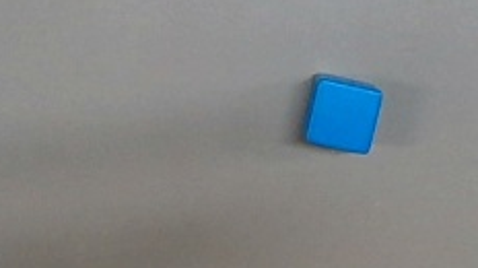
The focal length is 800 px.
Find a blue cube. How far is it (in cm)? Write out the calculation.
Location: (340, 114)
Edges: (335, 151), (350, 80)
Apparent size = sqrt((350 - 335)**2 + (151 - 80)**2) = 73 px
True size ~ 5.4 cm
Depth = focal length * true size / apparent size = 800 * 5.4 / 73 = 59.2 cm
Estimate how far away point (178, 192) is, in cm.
65.5
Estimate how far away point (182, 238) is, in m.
0.66
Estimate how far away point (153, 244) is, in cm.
66.2
